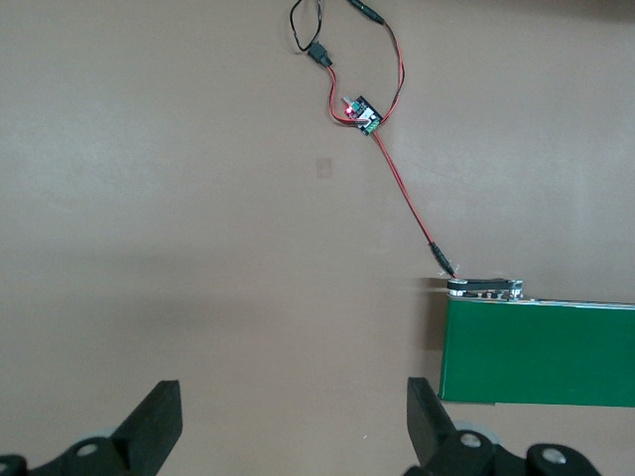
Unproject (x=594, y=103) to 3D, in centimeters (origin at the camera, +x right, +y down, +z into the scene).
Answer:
(41.9, -21.2, 58.2)

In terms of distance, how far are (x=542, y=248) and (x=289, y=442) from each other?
0.513 meters

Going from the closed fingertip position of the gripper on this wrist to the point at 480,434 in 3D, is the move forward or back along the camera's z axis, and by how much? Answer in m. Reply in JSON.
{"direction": "back", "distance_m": 0.060}

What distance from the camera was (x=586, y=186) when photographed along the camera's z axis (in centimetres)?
59.6

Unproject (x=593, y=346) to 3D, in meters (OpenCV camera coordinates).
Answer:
(0.394, 0.150, 0.550)

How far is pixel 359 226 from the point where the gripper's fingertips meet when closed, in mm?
441

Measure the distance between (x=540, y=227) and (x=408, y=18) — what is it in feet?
1.236

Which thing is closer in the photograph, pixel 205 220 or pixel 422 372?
pixel 205 220

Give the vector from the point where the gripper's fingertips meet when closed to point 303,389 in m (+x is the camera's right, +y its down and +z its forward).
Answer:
(-0.018, 0.173, 0.451)

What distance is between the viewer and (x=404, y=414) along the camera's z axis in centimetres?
62.6

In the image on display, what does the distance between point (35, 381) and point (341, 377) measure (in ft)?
1.581

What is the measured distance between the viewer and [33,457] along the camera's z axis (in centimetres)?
61.0

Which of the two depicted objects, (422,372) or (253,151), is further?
(422,372)

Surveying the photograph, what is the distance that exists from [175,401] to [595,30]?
0.734 m

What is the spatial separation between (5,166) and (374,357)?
628 millimetres

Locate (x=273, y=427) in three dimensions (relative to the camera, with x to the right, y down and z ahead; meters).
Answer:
(-0.077, 0.301, 0.621)

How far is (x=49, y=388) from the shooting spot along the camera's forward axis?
0.600 metres

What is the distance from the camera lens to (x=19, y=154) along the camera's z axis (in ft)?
1.843

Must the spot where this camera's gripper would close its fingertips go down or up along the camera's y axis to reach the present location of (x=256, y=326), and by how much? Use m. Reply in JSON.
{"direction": "down", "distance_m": 0.070}

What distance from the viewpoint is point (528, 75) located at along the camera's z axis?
0.574m

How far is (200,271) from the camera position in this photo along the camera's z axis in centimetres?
58.9

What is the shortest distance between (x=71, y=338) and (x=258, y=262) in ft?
1.034

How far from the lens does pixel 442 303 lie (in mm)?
609

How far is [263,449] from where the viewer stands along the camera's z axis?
0.624 m
